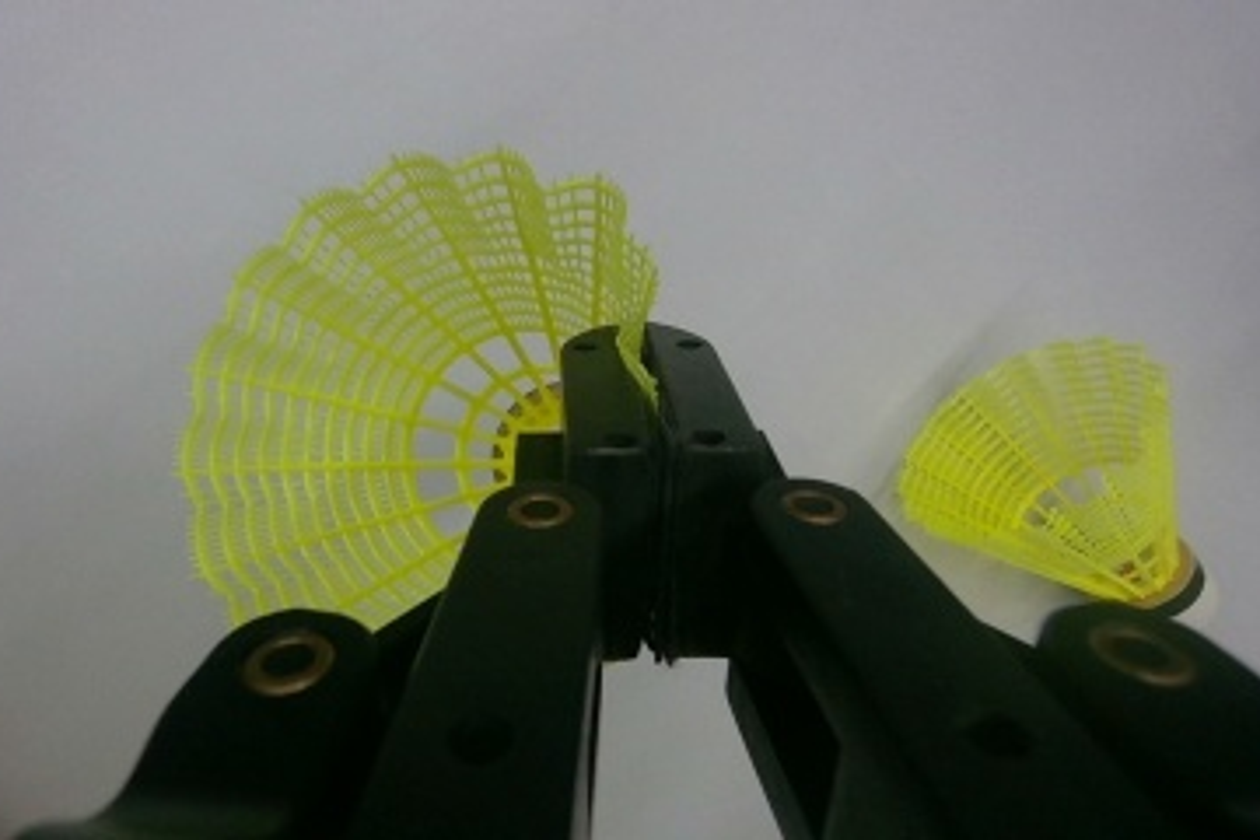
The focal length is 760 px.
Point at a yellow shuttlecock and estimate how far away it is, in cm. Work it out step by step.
Position in the image: (1037, 470)
Opposite edges: (1019, 353), (1057, 578)
Apparent span = √((1057 − 1019)² + (578 − 353)²) = 228 px
Physical span ≈ 6.0 cm
Distance from the camera = focal length × physical span / apparent span = 760 × 6.0 / 228 = 20.0 cm
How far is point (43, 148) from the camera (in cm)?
19.9
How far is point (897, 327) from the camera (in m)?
0.224
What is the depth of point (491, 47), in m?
0.226
